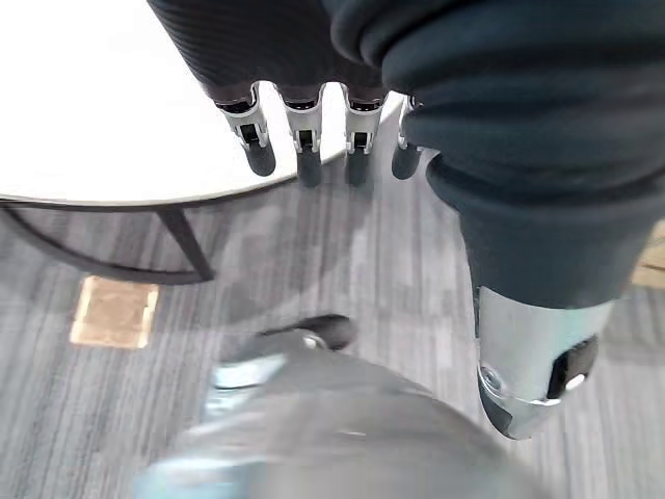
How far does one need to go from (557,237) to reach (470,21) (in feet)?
0.14

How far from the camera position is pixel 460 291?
725 mm

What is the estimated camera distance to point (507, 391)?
0.328 ft

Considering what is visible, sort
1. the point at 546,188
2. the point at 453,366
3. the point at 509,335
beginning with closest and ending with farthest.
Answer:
the point at 546,188 → the point at 509,335 → the point at 453,366

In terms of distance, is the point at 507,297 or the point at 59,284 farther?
the point at 59,284

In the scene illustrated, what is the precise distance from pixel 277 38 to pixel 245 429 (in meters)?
0.21

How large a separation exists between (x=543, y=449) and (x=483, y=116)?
0.87 metres

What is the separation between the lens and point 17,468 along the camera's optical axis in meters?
0.46

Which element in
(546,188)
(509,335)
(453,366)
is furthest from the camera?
(453,366)

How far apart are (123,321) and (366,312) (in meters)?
0.44

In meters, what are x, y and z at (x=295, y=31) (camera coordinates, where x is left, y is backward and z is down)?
(0.011, -0.073, -0.053)

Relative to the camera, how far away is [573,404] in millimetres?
731

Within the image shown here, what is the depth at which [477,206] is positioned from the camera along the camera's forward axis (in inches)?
2.59

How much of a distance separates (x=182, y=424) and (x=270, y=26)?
0.61 meters

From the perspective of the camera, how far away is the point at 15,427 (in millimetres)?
469

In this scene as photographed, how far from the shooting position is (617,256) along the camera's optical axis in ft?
0.20

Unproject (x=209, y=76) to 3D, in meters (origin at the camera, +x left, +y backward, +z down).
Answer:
(0.038, -0.090, -0.052)

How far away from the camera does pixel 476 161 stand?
0.202 feet

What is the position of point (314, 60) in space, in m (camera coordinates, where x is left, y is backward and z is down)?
(0.007, -0.083, -0.052)

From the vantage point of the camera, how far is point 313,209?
68.0 cm

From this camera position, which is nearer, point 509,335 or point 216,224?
point 509,335

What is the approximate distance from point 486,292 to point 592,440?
938mm

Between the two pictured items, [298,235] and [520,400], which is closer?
[520,400]
